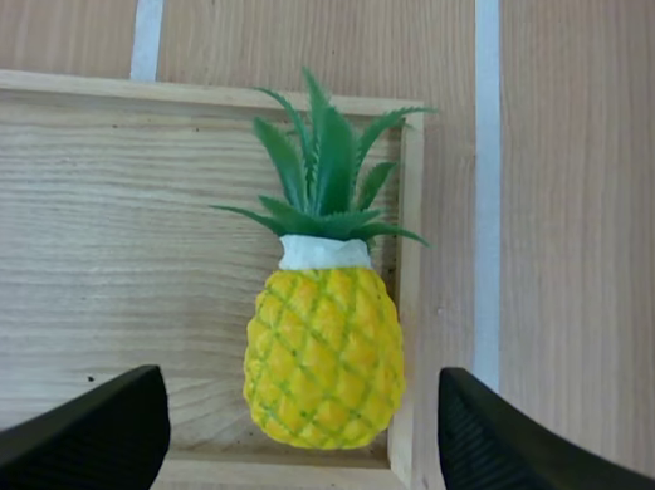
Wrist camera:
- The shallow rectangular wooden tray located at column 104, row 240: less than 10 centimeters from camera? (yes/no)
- No
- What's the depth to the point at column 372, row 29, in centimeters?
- About 23.8 centimeters
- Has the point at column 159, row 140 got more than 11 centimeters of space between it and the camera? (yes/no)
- Yes
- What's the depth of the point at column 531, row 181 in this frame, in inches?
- About 8.9 inches
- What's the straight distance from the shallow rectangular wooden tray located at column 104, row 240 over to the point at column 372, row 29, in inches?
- About 6.2 inches
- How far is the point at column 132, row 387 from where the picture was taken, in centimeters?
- About 10.3 centimeters
